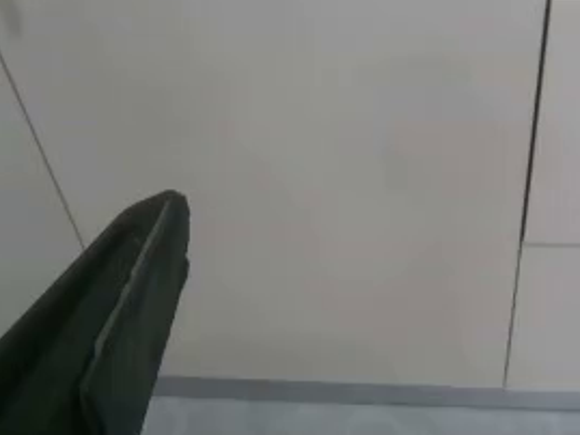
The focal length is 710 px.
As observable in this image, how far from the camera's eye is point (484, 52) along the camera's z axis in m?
0.51

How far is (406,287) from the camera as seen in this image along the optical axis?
70.2cm

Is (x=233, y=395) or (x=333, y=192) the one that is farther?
(x=233, y=395)

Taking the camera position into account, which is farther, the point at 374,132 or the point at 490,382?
the point at 490,382

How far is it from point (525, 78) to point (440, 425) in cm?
42.8

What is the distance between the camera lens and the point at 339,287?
72.5cm

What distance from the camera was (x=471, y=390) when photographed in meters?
0.80

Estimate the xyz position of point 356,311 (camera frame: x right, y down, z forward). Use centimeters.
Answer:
(7.3, 9.9, 74.2)

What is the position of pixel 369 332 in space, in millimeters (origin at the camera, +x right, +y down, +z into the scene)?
(89, 125, 764)

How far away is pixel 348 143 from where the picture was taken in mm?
587

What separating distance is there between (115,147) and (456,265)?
32.4 centimetres

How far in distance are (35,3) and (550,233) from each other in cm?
45.8

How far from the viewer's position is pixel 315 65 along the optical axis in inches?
21.36

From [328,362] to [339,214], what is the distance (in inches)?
9.66

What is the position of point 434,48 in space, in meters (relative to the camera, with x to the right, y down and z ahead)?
(0.108, -0.125, 0.514)

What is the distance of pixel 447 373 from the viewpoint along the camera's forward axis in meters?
0.80

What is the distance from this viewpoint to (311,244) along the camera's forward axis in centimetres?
68.0

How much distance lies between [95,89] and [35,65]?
4.5cm

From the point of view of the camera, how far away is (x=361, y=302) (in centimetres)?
73.4

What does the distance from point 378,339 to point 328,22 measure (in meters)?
0.38
